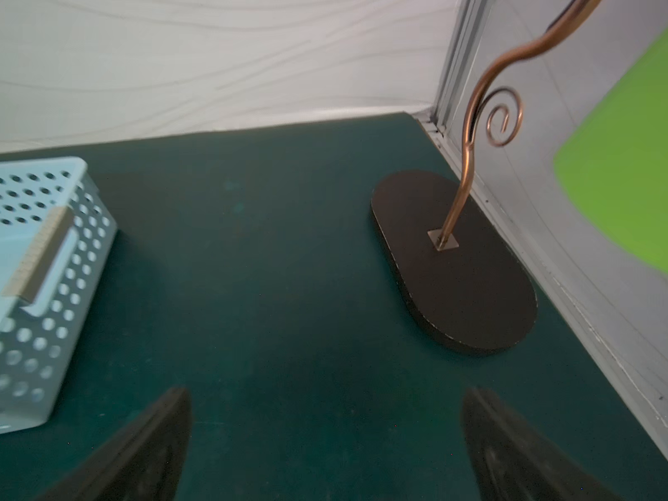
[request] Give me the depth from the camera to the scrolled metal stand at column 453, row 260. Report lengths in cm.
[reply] 30.9
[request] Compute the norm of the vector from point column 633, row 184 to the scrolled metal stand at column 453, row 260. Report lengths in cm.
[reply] 20.1
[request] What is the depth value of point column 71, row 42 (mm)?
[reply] 368
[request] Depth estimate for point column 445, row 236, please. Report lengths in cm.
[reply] 30.2
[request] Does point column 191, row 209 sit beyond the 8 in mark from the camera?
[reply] yes
